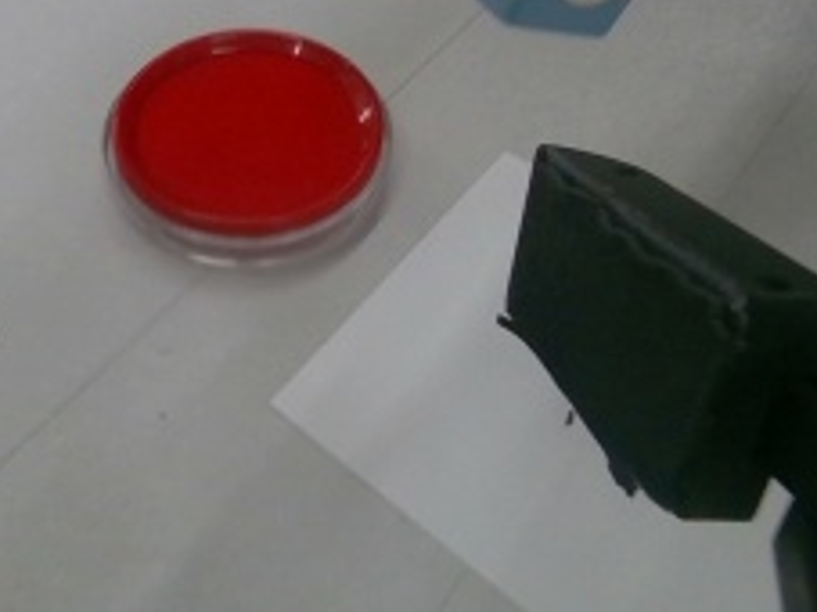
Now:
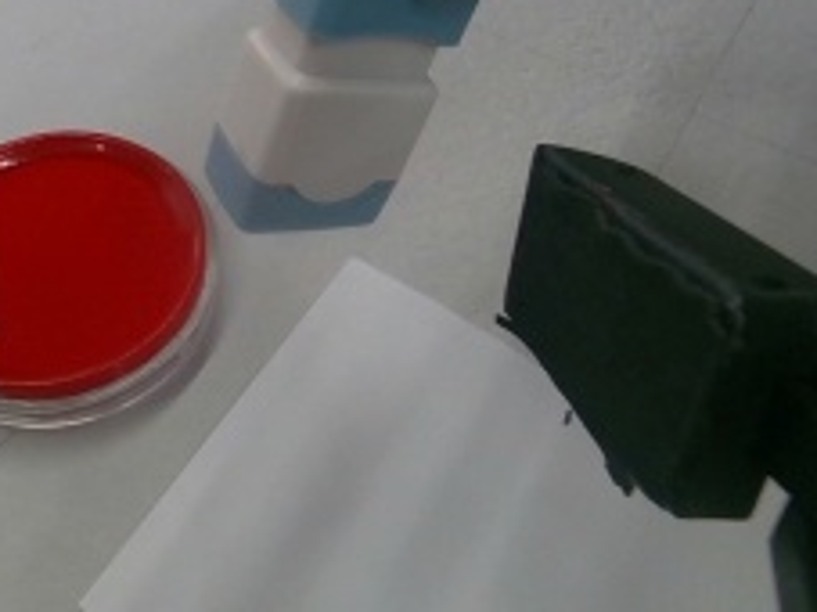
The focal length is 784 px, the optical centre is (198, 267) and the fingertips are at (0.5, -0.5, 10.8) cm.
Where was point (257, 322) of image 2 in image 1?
[423, 195]
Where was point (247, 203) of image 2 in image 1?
[513, 0]
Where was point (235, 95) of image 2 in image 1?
out of view
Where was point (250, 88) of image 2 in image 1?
out of view
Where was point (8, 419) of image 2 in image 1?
[201, 254]
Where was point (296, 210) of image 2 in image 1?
[554, 8]
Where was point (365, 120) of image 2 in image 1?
out of view
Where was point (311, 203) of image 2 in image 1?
[567, 3]
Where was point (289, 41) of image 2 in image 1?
out of view
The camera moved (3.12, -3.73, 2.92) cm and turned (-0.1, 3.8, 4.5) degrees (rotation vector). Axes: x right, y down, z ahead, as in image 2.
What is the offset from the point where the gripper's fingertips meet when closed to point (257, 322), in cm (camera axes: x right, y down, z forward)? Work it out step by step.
Match in image 1: (423, 195)
Lens distortion: small
Without the rotation = (423, 195) rotated by (0.1, -3.8, -4.5) degrees = (362, 180)
Disparity in y = 180 − 322 = -142 px
Pixels from centre = 180 − 267 = -87 px
Depth = (focal length × move down − pixels from centre × move ahead) ÷ disparity = (784 × (-3.73) − (-87) × 2.92) ÷ (-142) = (-2924.32 − (-254.04)) ÷ (-142) = -2670.28 ÷ (-142) = 18.8 cm
Right of the camera = (x − centre x) × depth ÷ focal length = (257 − 198) × 18.8 ÷ 784 = 1.4 cm
Down from the camera = (y − centre y) × depth ÷ focal length = (322 − 267) × 18.8 ÷ 784 = 1.3 cm
Offset = (right, down, depth) − fingertips = (1.4, 1.3, 18.8) − (0.5, -0.5, 10.8) = (0.9, 1.8, 8.0) cm
Is that point where the fingertips would close? no
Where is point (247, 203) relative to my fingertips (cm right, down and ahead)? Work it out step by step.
Match in image 1: (513, 0)
Lens distortion: small
Without the rotation = (513, 0) rotated by (0.1, -3.8, -4.5) degrees = (433, -17)
Disparity in y = -17 − 203 = -220 px
Pixels from centre = -17 − 267 = -284 px
Depth = (focal length × move down − pixels from centre × move ahead) ÷ disparity = (784 × (-3.73) − (-284) × 2.92) ÷ (-220) = (-2924.32 − (-829.28)) ÷ (-220) = -2095.04 ÷ (-220) = 9.5 cm
Right of the camera = (x − centre x) × depth ÷ focal length = (247 − 198) × 9.5 ÷ 784 = 0.6 cm
Down from the camera = (y − centre y) × depth ÷ focal length = (203 − 267) × 9.5 ÷ 784 = -0.8 cm
Offset = (right, down, depth) − fingertips = (0.6, -0.8, 9.5) − (0.5, -0.5, 10.8) = (0.1, -0.3, -1.3) cm
Is that point where the fingertips would close? yes
